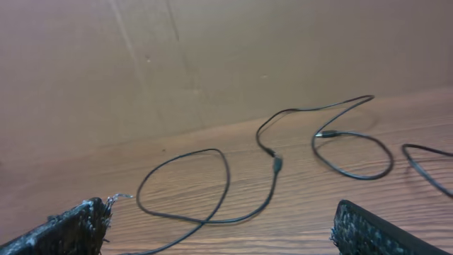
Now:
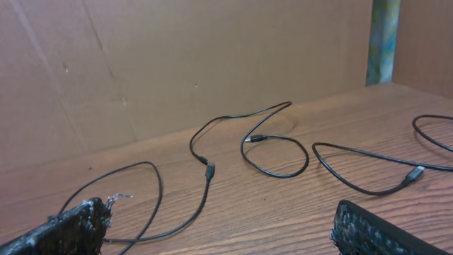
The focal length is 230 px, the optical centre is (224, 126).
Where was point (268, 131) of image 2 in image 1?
[343, 127]
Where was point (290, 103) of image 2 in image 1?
[372, 97]
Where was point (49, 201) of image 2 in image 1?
[132, 175]
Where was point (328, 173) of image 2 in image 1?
[421, 180]
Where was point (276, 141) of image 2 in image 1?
[352, 138]
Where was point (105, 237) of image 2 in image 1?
[179, 214]
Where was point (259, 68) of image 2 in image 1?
[336, 58]
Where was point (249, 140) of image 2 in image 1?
[320, 135]
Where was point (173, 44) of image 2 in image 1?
[245, 34]
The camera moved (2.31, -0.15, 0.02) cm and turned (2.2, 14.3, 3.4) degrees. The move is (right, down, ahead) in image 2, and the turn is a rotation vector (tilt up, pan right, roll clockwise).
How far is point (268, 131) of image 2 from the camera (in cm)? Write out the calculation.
In image 1: (343, 127)
Lens distortion: small
With the camera's turn undone = (343, 127) rotated by (-2.2, -14.3, -3.4) degrees = (278, 131)
Disparity in x = 278 - 268 = 10 px
Pixels from centre = 278 - 224 = 54 px
Depth = (focal length * move right - pixels from centre * move ahead) / disparity = (230 * 2.31 - 54 * 0.02) / 10 = (531.3 - 1.08) / 10 = 530.22 / 10 = 53.0 cm
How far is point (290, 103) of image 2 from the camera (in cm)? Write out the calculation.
In image 1: (372, 97)
Lens distortion: small
With the camera's turn undone = (372, 97) rotated by (-2.2, -14.3, -3.4) degrees = (299, 103)
Disparity in x = 299 - 290 = 9 px, too small to triangulate
Depth: about 64.3 cm
